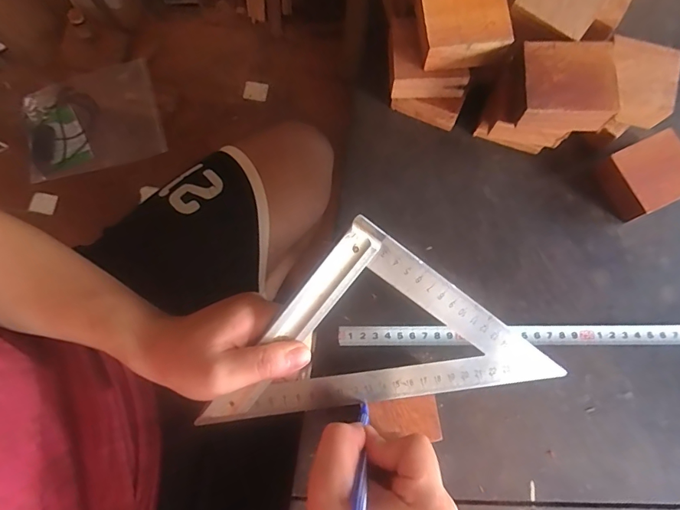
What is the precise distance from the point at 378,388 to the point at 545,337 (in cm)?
14.6

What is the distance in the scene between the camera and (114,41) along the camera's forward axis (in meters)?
1.343

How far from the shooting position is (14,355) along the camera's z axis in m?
0.324

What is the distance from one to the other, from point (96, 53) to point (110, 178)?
40.2cm

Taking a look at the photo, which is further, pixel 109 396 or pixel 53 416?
pixel 109 396

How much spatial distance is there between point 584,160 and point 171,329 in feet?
1.205

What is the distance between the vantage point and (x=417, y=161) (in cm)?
38.2

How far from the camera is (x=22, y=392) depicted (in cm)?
30.8

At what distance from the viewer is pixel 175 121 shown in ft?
4.390

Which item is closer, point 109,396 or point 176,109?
point 109,396

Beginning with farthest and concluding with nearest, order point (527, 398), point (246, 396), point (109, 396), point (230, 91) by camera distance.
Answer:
point (230, 91) → point (109, 396) → point (527, 398) → point (246, 396)

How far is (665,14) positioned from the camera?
40.5 centimetres

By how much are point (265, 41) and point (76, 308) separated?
1.283m

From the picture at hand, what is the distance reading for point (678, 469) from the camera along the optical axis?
330 mm

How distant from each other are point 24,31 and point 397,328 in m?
1.559

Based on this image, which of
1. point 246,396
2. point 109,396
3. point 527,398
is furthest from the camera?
point 109,396

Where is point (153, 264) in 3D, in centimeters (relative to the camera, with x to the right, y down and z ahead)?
(-25.5, 1.3, 59.8)

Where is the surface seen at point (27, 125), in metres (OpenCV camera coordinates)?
(-0.930, -0.387, 1.302)

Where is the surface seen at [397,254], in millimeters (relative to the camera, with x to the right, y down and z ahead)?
(38, 0, 288)

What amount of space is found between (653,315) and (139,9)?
4.981 feet

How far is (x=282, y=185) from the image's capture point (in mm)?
628

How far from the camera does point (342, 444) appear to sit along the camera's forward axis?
0.258 metres

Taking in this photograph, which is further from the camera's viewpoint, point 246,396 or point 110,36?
point 110,36
